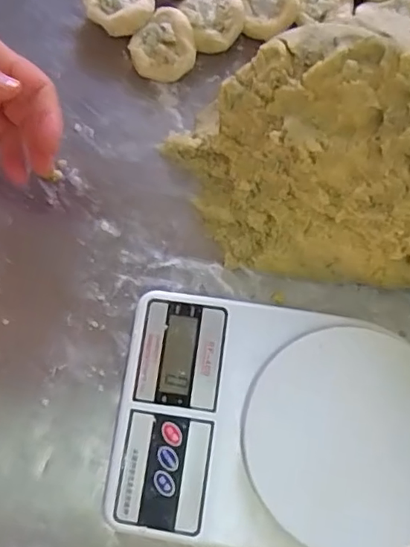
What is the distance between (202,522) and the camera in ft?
1.15

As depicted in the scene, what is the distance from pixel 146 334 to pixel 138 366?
22 mm

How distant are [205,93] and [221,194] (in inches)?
3.33

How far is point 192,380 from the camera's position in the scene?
1.199 feet

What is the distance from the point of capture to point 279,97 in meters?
0.35

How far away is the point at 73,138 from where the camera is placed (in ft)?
1.34

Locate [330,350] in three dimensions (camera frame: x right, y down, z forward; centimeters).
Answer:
(8.2, 4.9, 36.4)

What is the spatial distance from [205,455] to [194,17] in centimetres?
31.4

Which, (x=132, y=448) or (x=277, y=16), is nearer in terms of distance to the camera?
(x=132, y=448)

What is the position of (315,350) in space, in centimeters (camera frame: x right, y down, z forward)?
(7.3, 4.9, 36.4)

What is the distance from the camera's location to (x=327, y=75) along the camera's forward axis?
1.073ft

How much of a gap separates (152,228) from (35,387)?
0.14m

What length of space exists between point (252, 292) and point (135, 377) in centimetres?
10.3

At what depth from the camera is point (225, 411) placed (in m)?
0.36

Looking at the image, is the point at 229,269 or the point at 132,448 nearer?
the point at 132,448

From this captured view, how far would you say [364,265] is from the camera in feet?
1.21

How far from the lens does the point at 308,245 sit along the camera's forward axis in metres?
0.37

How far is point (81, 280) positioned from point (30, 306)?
1.58 inches

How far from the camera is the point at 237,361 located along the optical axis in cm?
36.6

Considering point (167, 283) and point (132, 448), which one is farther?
point (167, 283)

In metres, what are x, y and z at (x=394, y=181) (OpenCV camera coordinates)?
(0.114, -0.056, 0.326)
